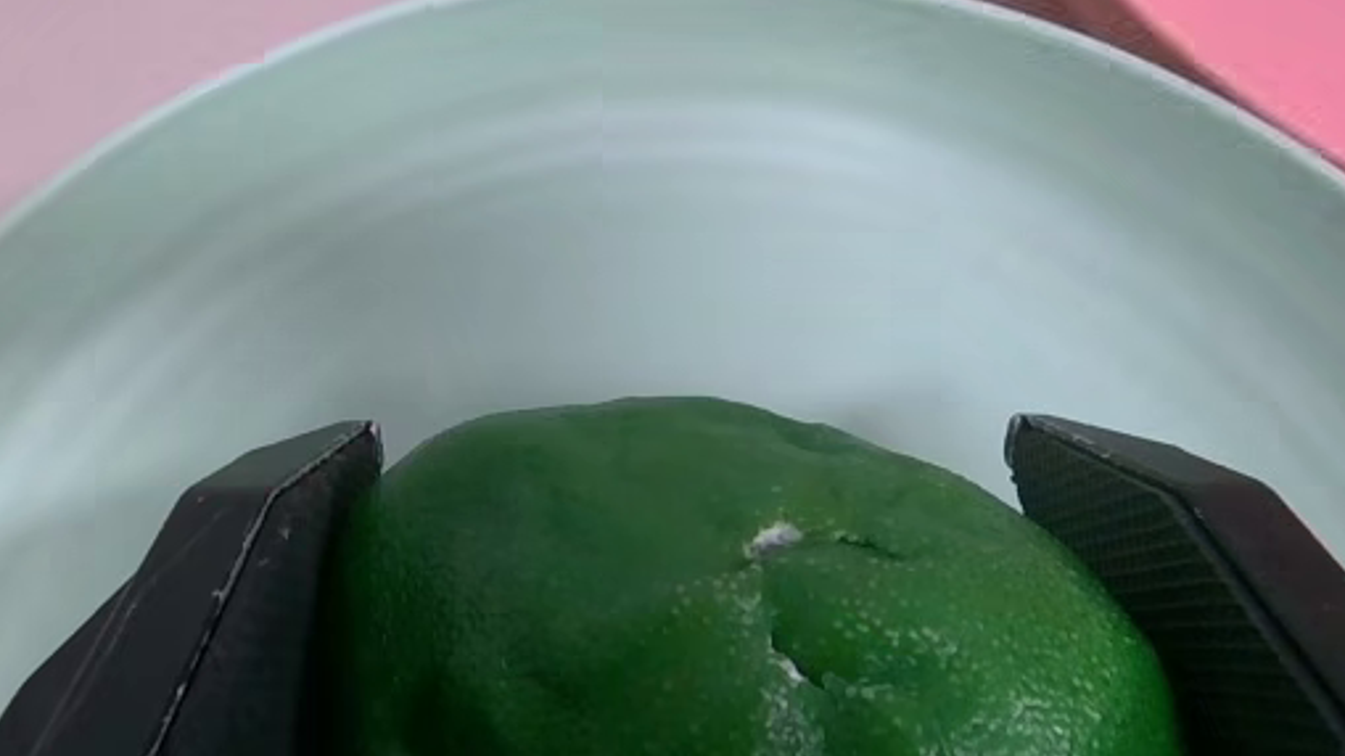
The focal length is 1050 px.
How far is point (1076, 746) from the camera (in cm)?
6.5
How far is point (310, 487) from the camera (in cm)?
8.3
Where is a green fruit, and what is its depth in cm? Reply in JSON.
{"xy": [727, 704], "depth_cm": 6.3}
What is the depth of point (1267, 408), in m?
0.127
